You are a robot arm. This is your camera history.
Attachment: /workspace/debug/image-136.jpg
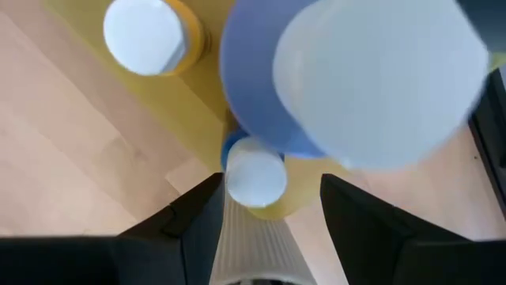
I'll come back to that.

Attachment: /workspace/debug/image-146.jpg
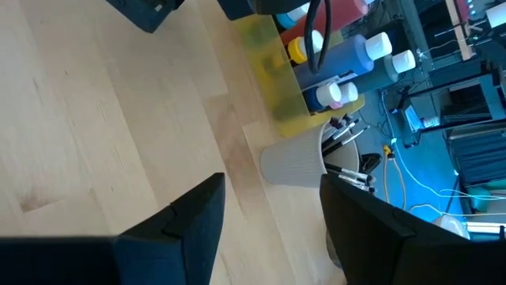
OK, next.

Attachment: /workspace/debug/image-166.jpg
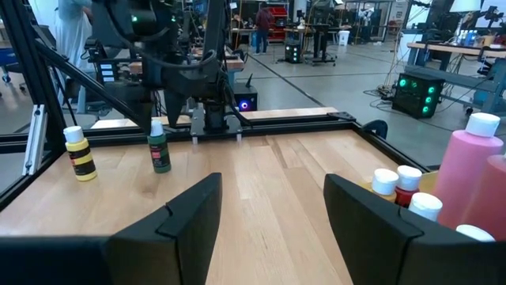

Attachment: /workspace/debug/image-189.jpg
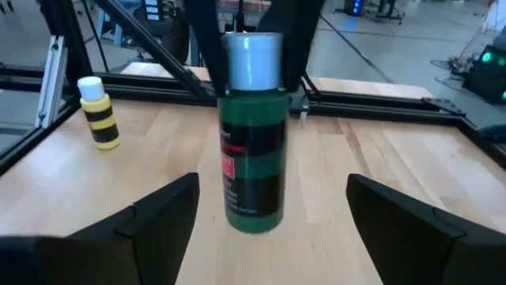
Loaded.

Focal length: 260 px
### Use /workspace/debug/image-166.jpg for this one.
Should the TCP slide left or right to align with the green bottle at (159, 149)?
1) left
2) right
1

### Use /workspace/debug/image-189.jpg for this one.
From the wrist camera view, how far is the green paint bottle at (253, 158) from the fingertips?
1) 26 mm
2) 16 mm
2

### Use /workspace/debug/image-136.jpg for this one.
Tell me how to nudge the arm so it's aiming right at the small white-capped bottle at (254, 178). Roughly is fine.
left: 9 mm and up: 1 mm

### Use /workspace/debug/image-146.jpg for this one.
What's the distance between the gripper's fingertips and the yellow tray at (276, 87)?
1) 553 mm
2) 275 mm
2

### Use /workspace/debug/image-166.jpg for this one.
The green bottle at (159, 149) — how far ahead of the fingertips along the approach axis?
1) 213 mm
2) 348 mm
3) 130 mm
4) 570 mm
2

